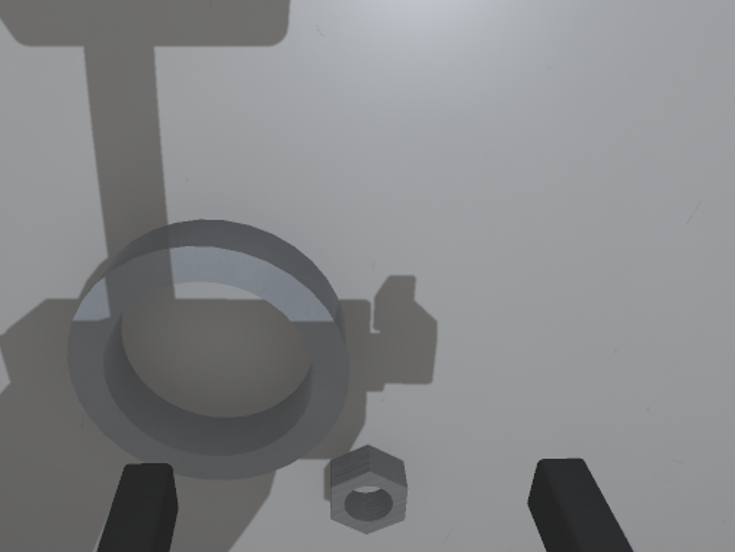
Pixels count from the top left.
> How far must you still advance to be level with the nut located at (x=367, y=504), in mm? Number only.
111
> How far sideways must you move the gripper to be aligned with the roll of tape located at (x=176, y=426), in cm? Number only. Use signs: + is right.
-6.1
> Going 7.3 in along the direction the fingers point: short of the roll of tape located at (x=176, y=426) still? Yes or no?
No.
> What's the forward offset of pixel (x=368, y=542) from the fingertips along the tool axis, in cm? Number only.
11.7
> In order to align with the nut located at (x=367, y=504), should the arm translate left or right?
right
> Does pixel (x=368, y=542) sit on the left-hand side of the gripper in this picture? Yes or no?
No.
